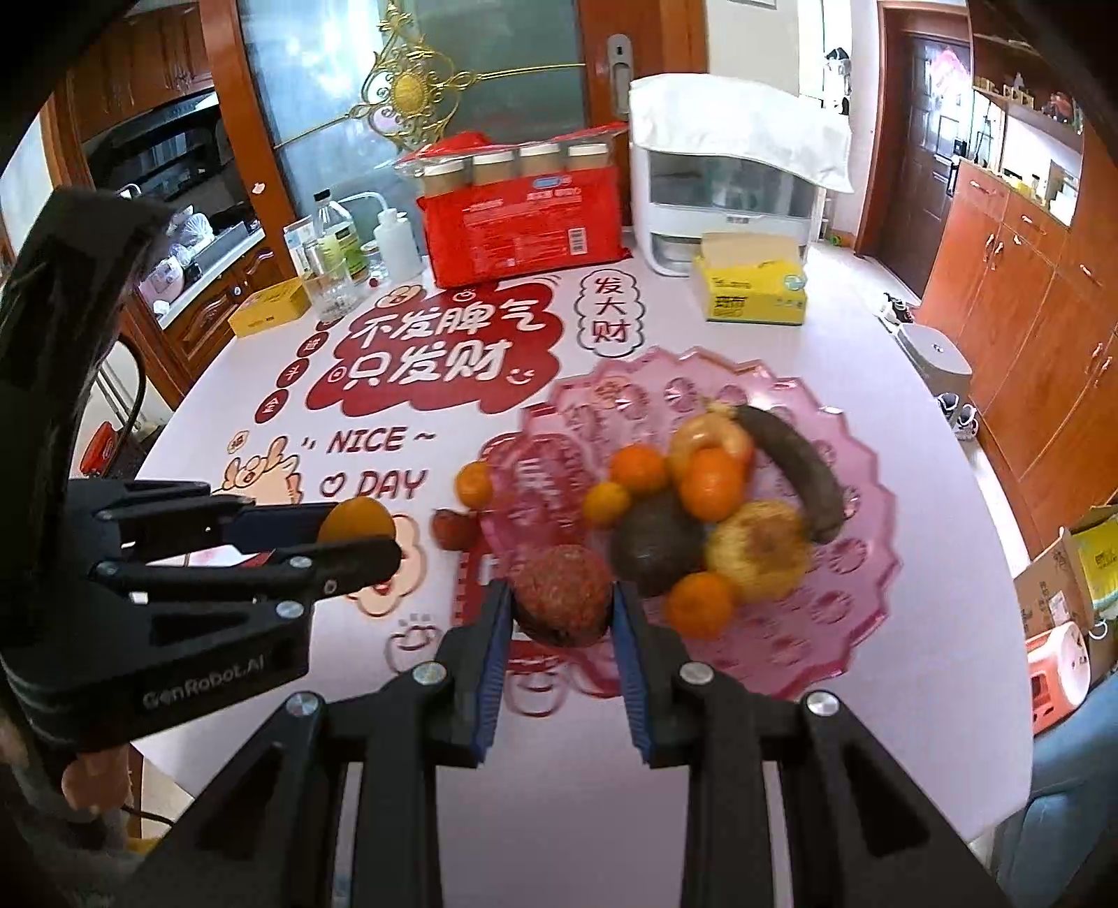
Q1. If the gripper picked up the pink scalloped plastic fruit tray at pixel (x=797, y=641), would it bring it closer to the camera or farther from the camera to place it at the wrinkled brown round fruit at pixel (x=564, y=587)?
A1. closer

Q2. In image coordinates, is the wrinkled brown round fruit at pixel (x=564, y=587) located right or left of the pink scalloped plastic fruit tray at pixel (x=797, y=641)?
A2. left

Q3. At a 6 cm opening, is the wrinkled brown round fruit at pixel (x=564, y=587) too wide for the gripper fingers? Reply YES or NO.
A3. NO

